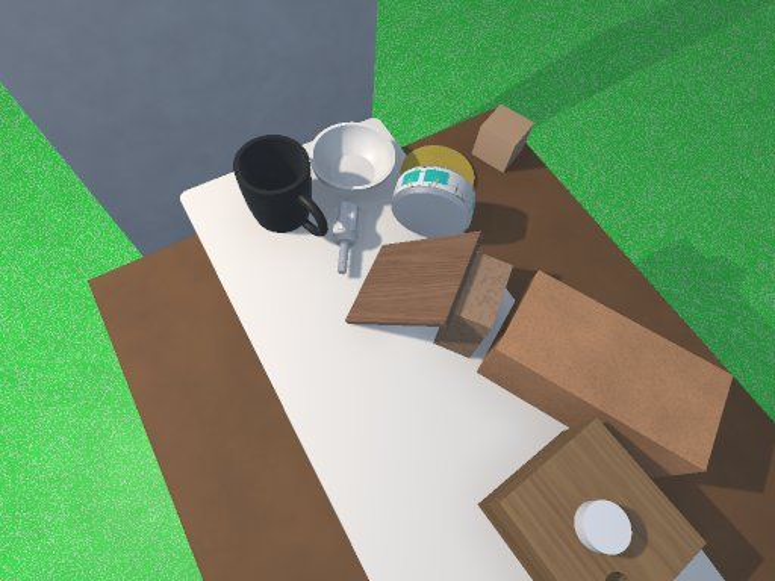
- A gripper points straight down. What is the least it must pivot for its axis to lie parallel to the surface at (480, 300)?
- Approximately 90°.
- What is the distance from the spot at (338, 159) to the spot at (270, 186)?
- Approximately 8.8cm.
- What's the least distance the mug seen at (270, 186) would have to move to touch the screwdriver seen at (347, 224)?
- Approximately 1.2cm.
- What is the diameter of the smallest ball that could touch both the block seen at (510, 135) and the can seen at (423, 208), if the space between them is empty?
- Approximately 9.1cm.
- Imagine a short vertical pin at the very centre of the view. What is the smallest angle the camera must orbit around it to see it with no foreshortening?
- Approximately 65°.
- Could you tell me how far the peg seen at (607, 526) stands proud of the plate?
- Approximately 1.5cm.
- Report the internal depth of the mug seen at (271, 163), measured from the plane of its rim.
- Approximately 7.0cm.
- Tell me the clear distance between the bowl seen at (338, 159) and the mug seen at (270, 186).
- Approximately 1.0cm.
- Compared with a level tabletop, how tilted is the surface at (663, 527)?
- Approximately 0°.
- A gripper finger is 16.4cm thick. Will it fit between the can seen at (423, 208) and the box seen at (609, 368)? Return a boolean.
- False
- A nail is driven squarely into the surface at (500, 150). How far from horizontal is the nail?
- Approximately 0°.
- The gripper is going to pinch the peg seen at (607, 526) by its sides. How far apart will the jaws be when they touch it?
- Approximately 3.5cm.
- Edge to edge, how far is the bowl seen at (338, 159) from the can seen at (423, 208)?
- Approximately 1.8cm.
